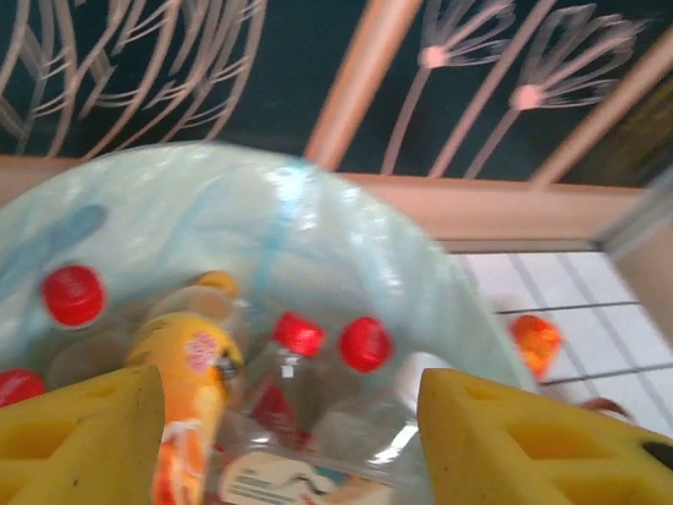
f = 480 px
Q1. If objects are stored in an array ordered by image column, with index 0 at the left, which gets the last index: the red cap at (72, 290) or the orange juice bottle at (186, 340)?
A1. the orange juice bottle

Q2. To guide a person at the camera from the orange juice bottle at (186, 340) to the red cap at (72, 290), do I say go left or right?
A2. left

